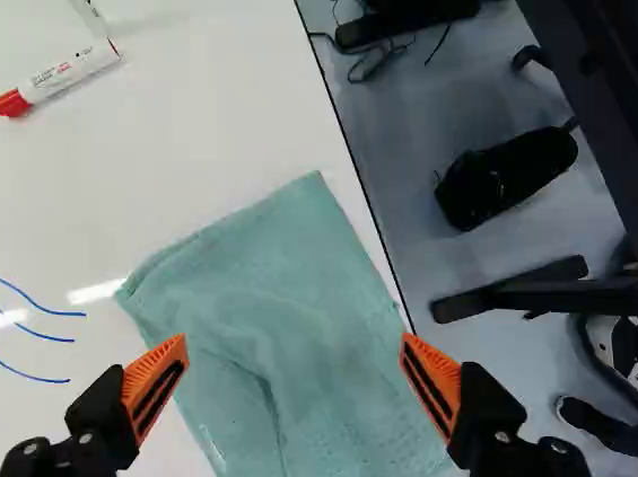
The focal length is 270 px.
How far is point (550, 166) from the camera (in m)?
0.81
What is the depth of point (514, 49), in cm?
108.2
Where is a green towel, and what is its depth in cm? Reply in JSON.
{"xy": [268, 336], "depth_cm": 21.0}
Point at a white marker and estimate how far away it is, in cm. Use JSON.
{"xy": [66, 74], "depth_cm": 23.3}
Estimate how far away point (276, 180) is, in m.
0.24
